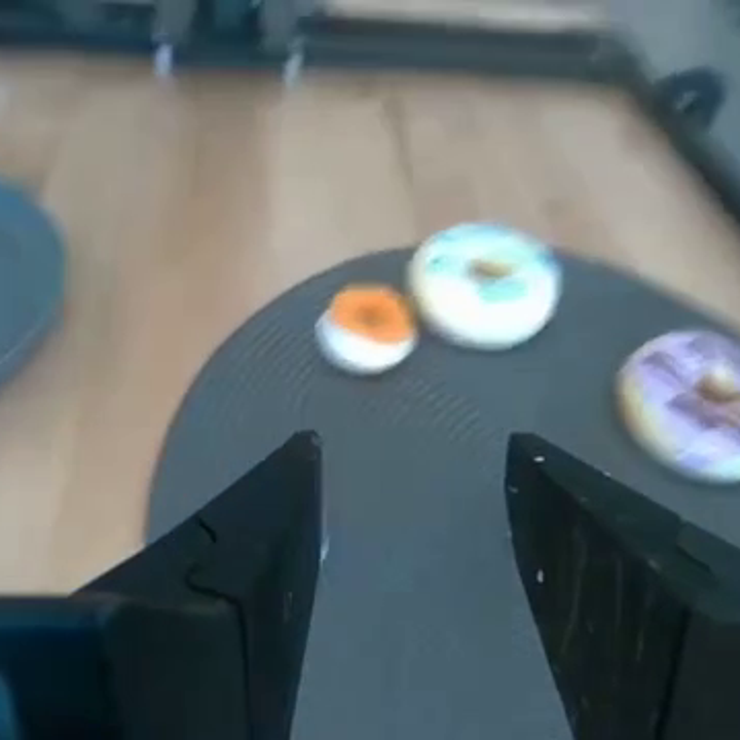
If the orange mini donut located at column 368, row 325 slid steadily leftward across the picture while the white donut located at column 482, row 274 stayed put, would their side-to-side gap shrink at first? no
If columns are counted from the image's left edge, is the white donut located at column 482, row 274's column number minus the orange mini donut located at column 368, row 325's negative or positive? positive
